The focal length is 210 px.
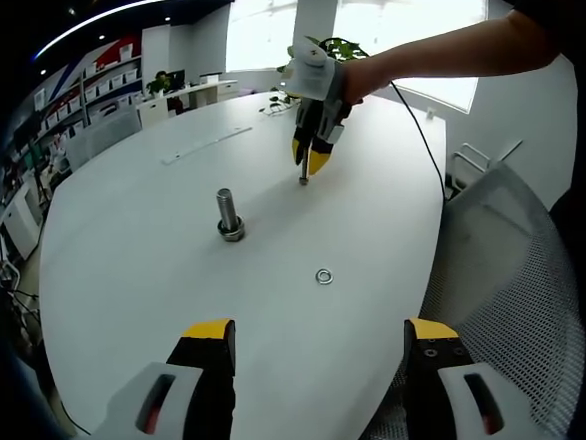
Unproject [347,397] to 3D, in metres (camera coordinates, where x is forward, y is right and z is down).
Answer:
(0.128, 0.042, 0.150)

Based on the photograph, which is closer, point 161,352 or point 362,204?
point 161,352

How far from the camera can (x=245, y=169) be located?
0.408 m

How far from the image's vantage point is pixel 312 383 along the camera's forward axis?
0.140 metres

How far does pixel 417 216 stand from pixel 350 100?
0.216m

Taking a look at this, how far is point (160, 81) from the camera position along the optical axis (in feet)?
5.817

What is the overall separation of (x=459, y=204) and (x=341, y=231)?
0.244m

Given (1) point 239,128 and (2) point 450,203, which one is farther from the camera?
(1) point 239,128

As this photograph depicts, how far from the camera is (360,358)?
155 mm

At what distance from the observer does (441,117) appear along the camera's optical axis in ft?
5.518

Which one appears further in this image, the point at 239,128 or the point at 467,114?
the point at 467,114

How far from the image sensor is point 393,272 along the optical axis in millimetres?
230

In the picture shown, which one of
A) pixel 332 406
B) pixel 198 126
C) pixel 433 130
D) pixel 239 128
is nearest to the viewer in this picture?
pixel 332 406

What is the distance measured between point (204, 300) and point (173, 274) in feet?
0.192

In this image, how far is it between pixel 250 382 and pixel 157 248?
21.1 centimetres

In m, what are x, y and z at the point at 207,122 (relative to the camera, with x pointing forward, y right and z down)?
(0.703, -0.332, -0.372)

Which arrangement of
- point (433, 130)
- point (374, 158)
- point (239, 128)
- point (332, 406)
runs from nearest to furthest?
point (332, 406) → point (374, 158) → point (239, 128) → point (433, 130)

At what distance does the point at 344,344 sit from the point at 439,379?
13.7 cm

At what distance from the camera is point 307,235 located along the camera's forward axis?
27.4cm

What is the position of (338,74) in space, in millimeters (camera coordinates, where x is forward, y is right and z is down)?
(222, 53, -189)

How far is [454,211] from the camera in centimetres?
30.6

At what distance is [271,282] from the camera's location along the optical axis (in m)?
0.220

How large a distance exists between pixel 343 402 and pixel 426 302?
15.4cm
